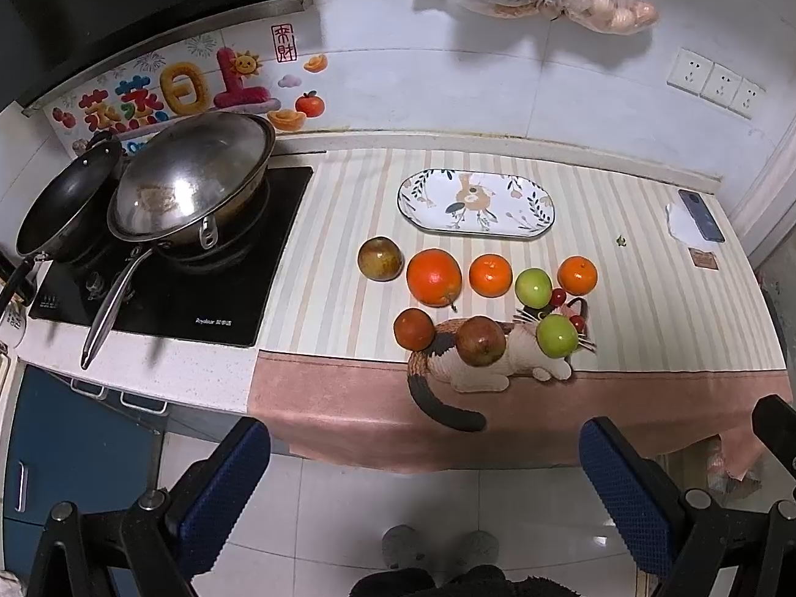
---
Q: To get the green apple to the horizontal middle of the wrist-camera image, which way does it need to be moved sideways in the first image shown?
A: Left.
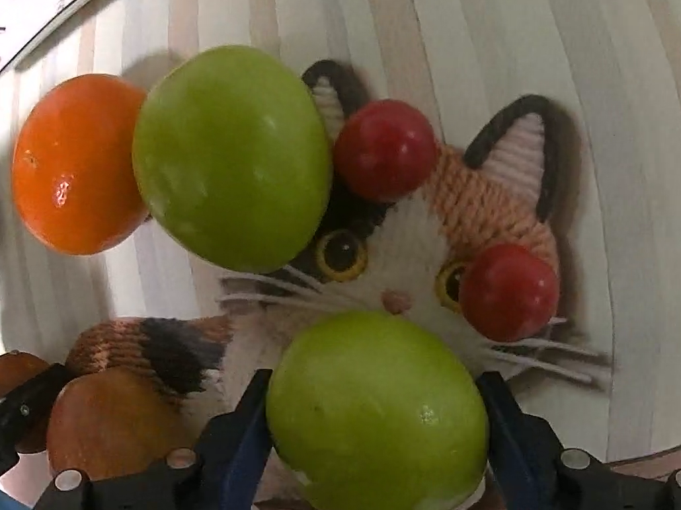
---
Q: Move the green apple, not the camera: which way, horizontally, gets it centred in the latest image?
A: Right.
